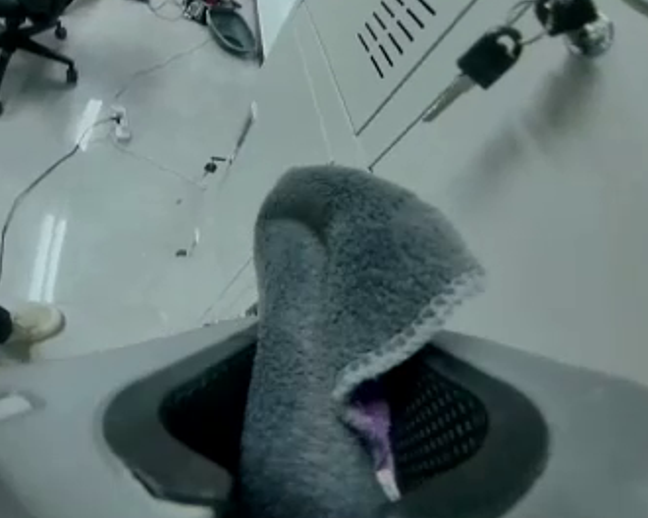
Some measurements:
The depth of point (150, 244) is 40 inches.
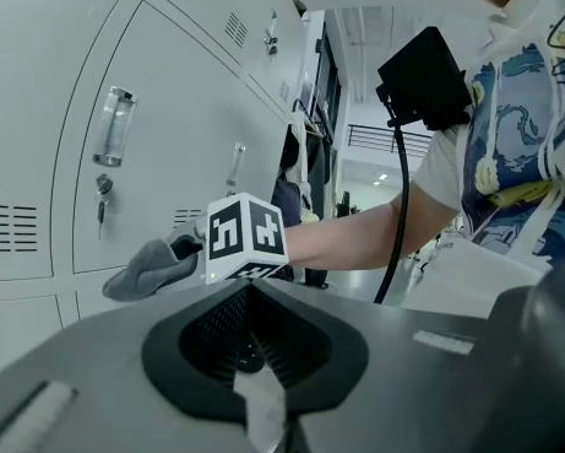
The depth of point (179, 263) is 10 inches.
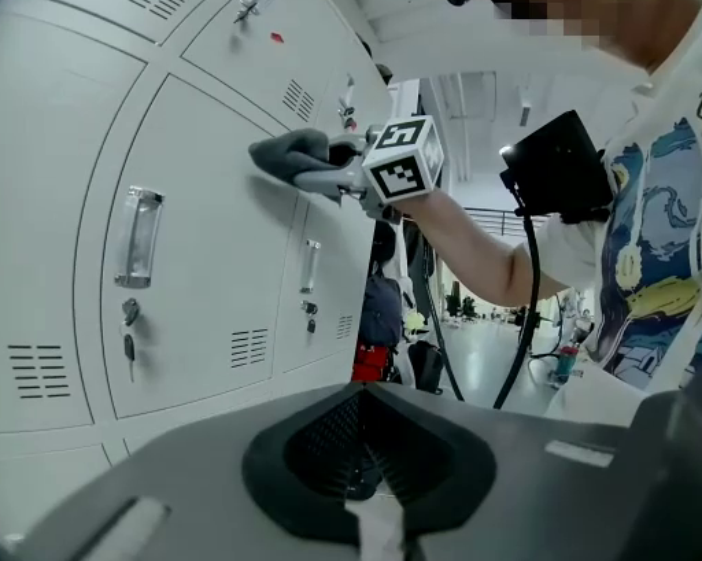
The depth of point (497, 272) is 12 inches.
